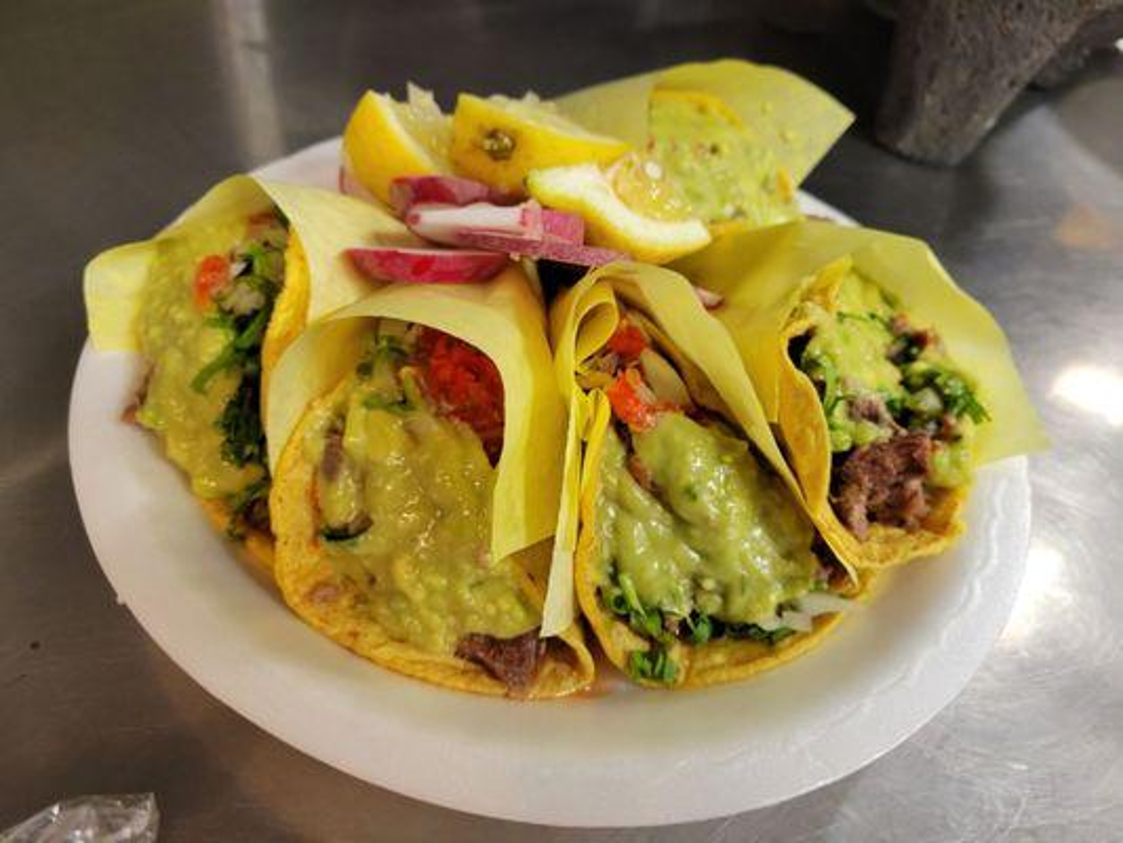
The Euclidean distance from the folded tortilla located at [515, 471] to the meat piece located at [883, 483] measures ten centimetres.
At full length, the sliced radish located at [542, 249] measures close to four centimetres.
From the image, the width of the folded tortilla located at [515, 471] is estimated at seven centimetres.
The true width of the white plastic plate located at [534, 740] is nineteen centimetres.
